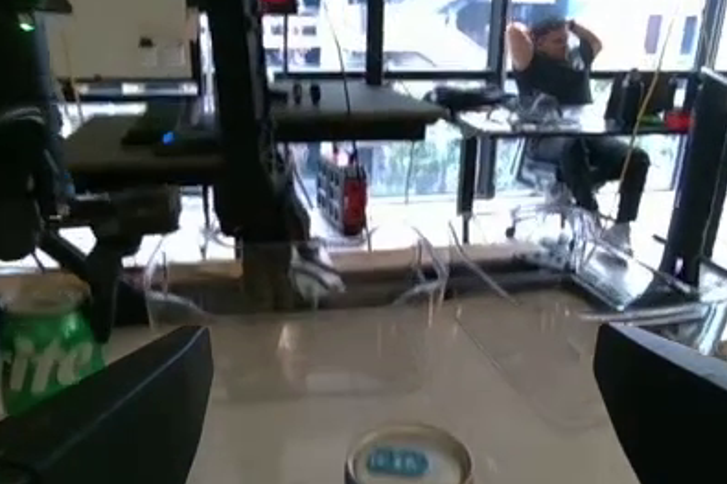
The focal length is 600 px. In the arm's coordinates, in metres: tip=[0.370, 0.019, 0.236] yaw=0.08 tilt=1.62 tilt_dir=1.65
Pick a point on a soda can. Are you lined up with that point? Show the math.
Soda can: pixel (407, 472)
Spot straight below the gripper: below the picture
Offset right in the picture ≈ 0.012 m
Offset up in the picture ≈ 0.105 m
Picture right, in the arm's axes = (cos(yaw), sin(yaw)) = (cos(0.08), sin(0.08)) = (0.997, 0.080)
Picture up, in the arm's axes = (-sin(yaw), cos(yaw)) = (-0.080, 0.997)
Move = offset right × picture right + offset up × picture up = 0.012 × (0.997, 0.080) + 0.105 × (-0.080, 0.997) = (0.004, 0.106) m
Target = tip + move = (0.370, 0.019) + (0.004, 0.106) = (0.374, 0.125) m
Distance to move = √(0.004² + 0.106²) = 0.106 m
Lined up (within 0.02 m)? 0.106 ≥ 0.02, so no
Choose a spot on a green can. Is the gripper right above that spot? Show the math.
Green can: pixel (52, 352)
Spot straight below the gripper: below the picture
Offset right in the picture ≈ -0.214 m
Offset up in the picture ≈ 0.269 m
Picture right, in the arm's axes = (cos(yaw), sin(yaw)) = (cos(0.08), sin(0.08)) = (0.997, 0.080)
Picture up, in the arm's axes = (-sin(yaw), cos(yaw)) = (-0.080, 0.997)
Move = offset right × picture right + offset up × picture up = -0.214 × (0.997, 0.080) + 0.269 × (-0.080, 0.997) = (-0.235, 0.251) m
Target = tip + move = (0.370, 0.019) + (-0.235, 0.251) = (0.135, 0.270) m
Distance to move = √((-0.235)² + 0.251²) = 0.344 m
Lined up (within 0.02 m)? 0.344 ≥ 0.02, so no
